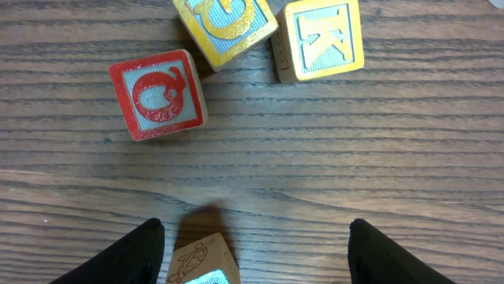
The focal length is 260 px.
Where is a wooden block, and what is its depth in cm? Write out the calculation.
Location: (156, 80)
Edge pixels: (119, 104), (200, 84)
Apparent size = sqrt((200 - 119)^2 + (104 - 84)^2) = 83 px
Real size: about 3.1 cm
Depth = focal length * real size / apparent size = 260 * 3.1 / 83 = 9.7 cm
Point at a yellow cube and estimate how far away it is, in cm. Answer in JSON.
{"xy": [317, 38], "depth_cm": 9.9}
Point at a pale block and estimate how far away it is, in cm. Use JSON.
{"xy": [201, 264], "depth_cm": 12.1}
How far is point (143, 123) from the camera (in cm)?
9.8
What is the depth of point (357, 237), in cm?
8.9
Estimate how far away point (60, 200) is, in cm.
12.9
